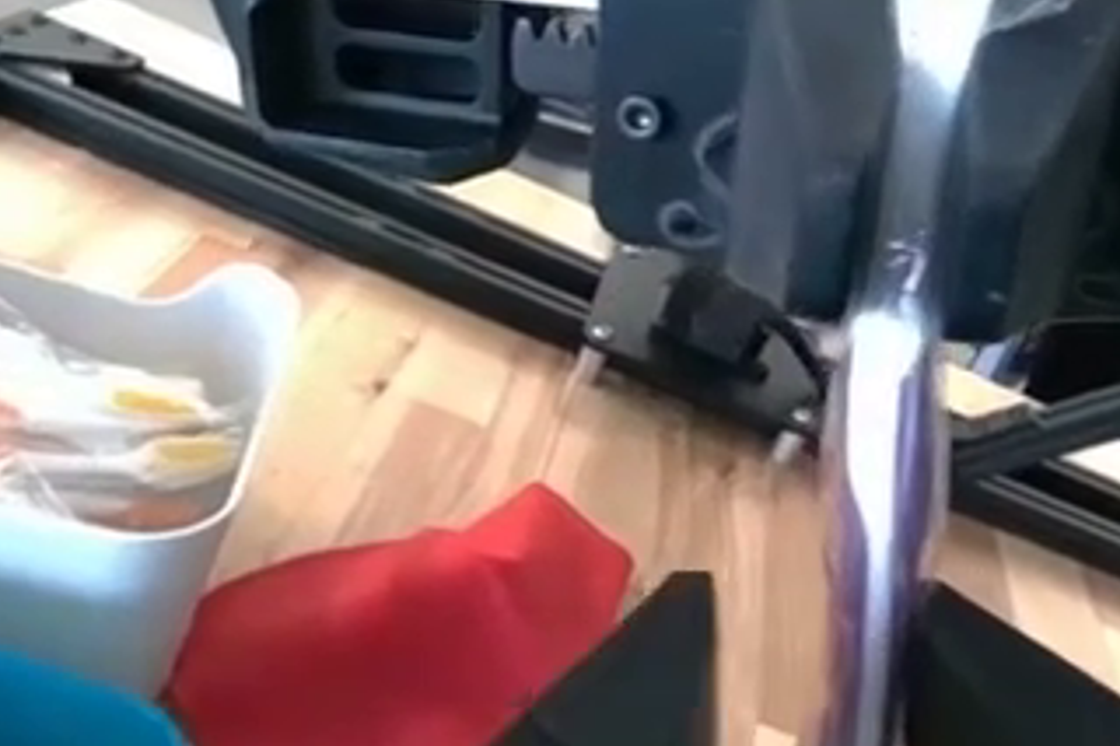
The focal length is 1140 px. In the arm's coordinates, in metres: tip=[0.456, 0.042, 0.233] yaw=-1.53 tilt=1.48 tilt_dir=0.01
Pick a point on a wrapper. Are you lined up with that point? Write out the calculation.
Wrapper: at (869, 478)
Going straight down, the gripper lands at: (812, 648)
Gap right in the image ~ -0.006 m, ignoring height (the point only appears right of the landing spot because of the viewpoint)
Gap up in the image ~ -0.011 m, ignoring height (the point only appears above the landing spot because of the viewpoint)
Image right, in the arm's axes = (cos(yaw), sin(yaw)) = (cos(-1.53), sin(-1.53)) = (0.041, -0.999)
Image up, in the arm's axes = (-sin(yaw), cos(yaw)) = (0.999, 0.041)
Move = gap right * image right + gap up * image up = -0.006 * (0.041, -0.999) + (-0.011) * (0.999, 0.041) = (-0.011, 0.006) m
Target = tip + move = (0.456, 0.042) + (-0.011, 0.006) = (0.445, 0.048) m
Length of the move = sqrt((-0.011)**2 + 0.006**2) = 0.013 m
Lined up (within 0.02 m)? 0.013 < 0.02, so yes
